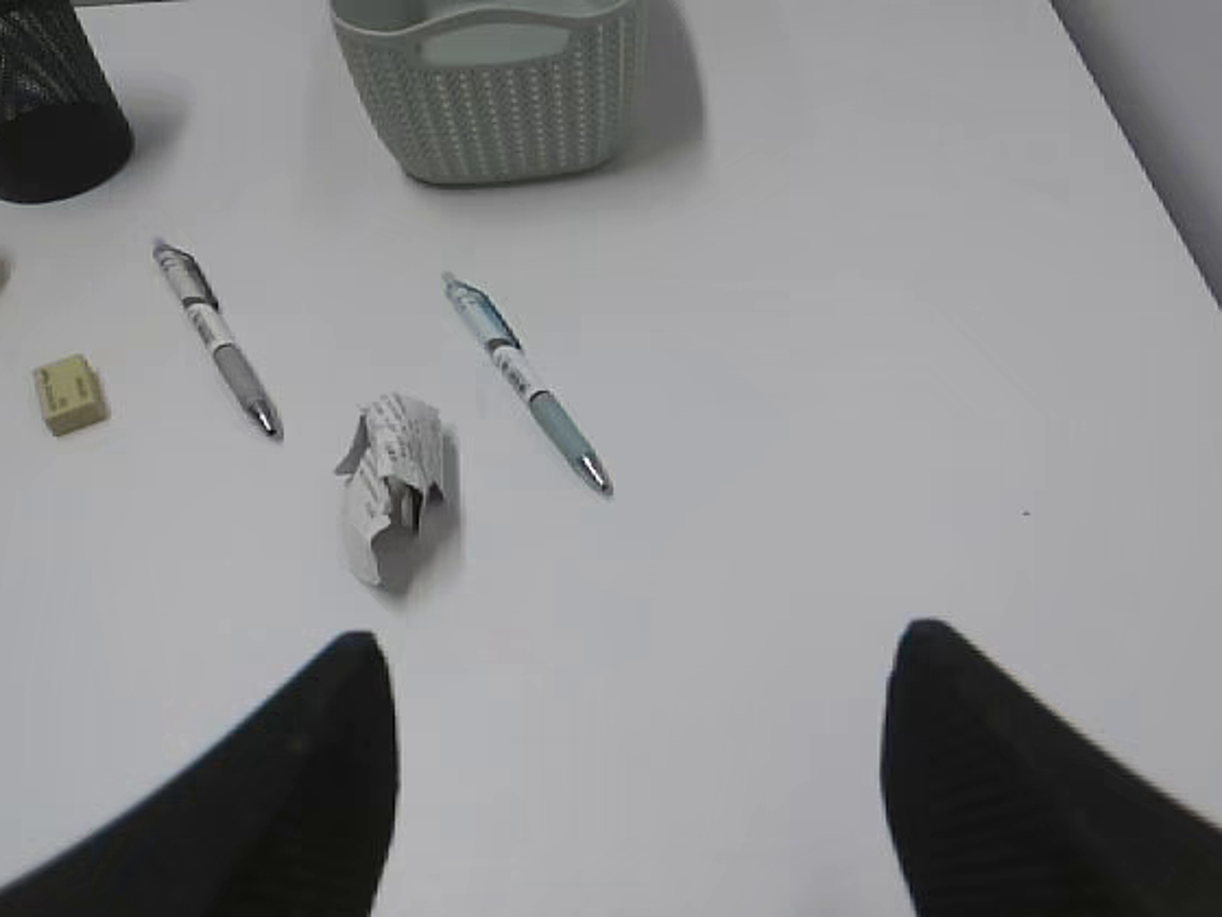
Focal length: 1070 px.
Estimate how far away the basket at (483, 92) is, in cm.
49.4
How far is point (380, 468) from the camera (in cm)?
38.0
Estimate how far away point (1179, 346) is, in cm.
45.7
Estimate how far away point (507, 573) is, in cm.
39.8
